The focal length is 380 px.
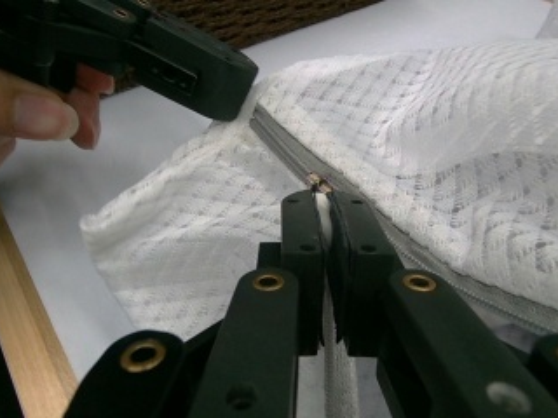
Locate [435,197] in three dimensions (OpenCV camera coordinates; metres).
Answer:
(0.049, -0.004, 0.116)

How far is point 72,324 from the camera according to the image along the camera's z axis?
158 millimetres

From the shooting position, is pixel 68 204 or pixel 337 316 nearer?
pixel 337 316

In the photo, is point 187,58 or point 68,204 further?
point 68,204

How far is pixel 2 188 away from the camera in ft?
0.685

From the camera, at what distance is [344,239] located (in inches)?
3.30

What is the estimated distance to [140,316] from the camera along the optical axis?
0.132m

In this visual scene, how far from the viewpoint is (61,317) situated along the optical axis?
0.525ft

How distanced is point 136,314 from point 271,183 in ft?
0.219

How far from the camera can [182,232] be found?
13.5cm

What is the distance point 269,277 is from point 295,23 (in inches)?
12.25

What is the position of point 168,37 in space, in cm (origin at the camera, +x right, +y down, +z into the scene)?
(-3.6, -5.6, 12.5)

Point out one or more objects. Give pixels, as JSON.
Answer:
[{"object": "grey zipper", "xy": [408, 253]}]

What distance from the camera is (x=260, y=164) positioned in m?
0.147

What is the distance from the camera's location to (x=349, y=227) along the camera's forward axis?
86mm

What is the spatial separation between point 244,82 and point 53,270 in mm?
123

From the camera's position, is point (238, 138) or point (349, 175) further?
point (238, 138)
